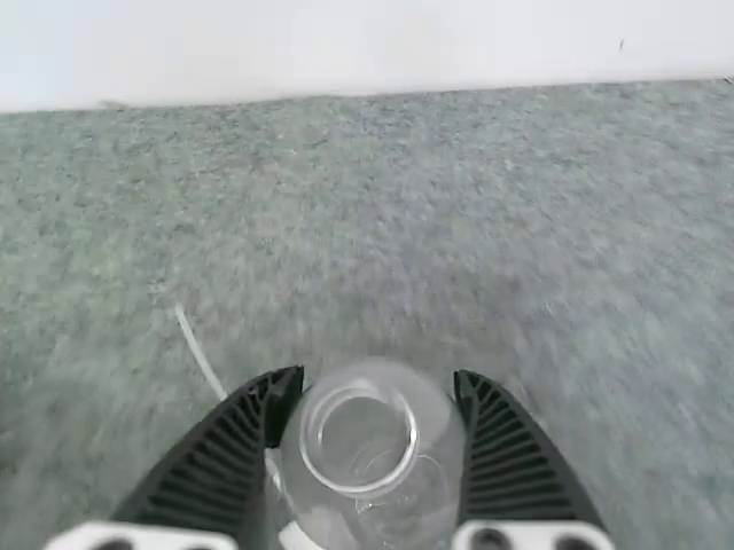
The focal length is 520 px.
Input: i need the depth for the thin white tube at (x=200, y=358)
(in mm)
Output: 226mm
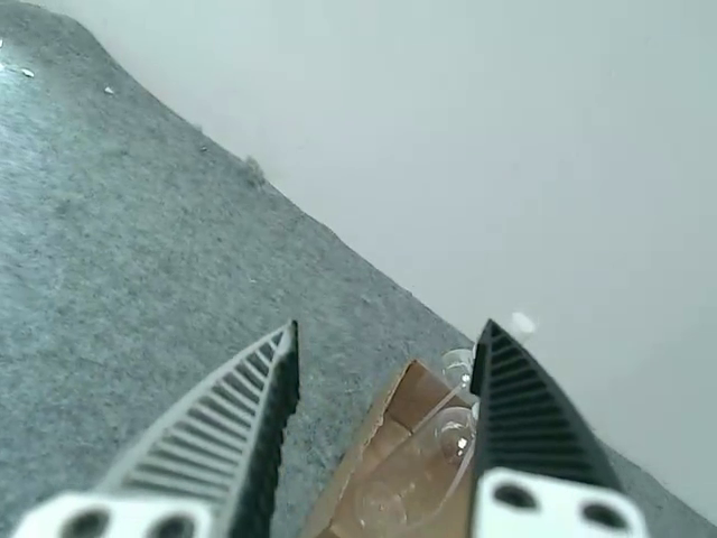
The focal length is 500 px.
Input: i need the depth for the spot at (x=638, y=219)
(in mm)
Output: 472mm
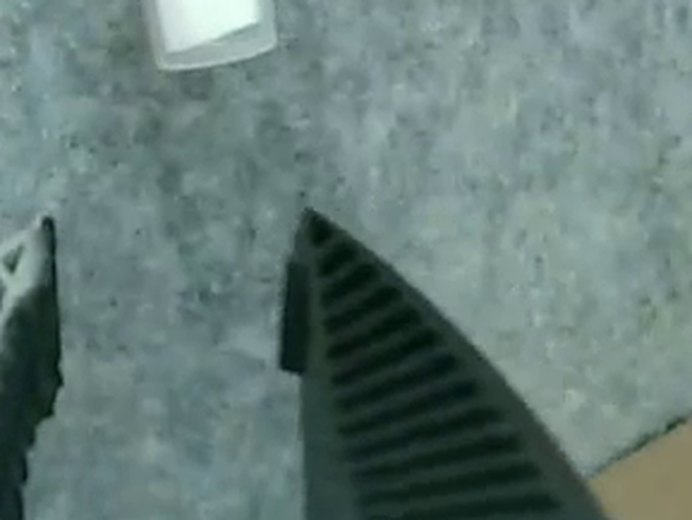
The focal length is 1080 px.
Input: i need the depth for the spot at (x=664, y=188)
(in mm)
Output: 208mm
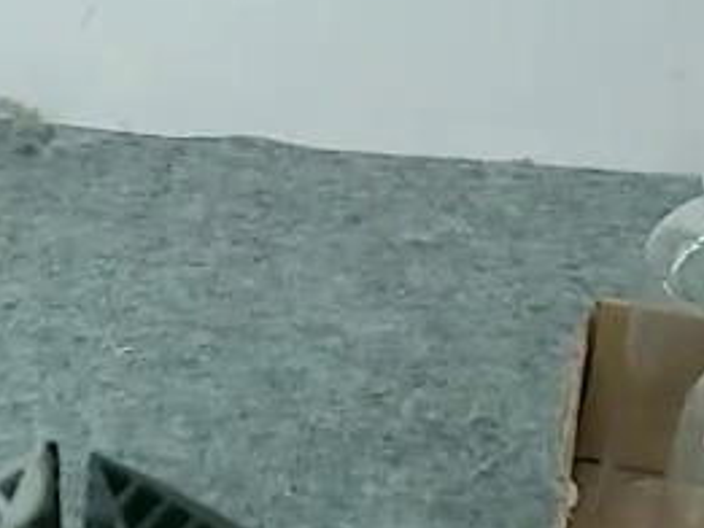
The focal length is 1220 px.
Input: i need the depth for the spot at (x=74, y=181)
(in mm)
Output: 563mm
